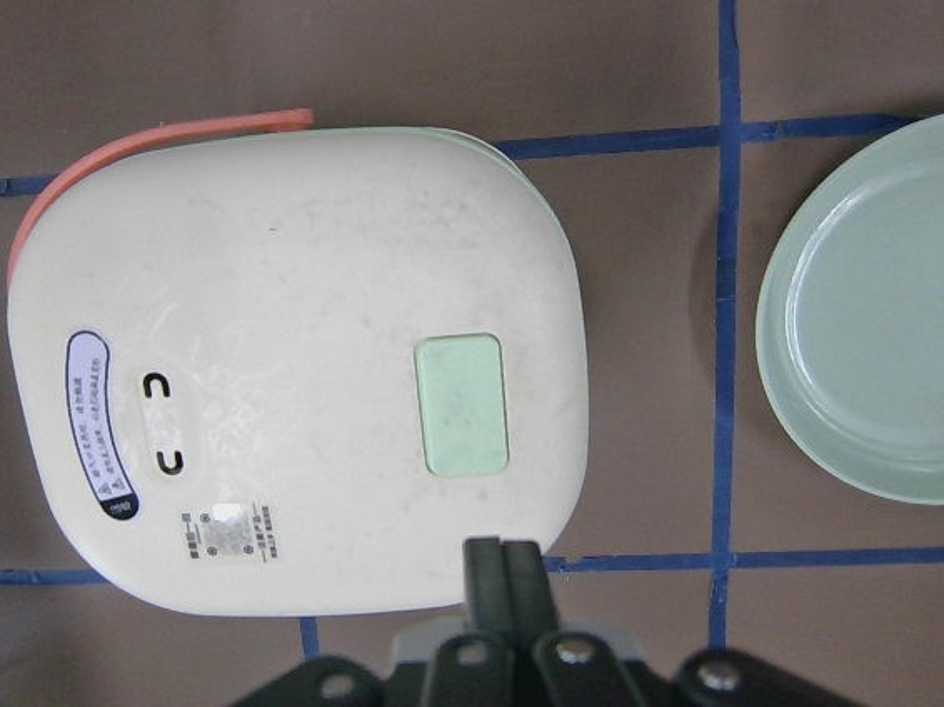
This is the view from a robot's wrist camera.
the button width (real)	2.5 centimeters
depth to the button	23.0 centimeters
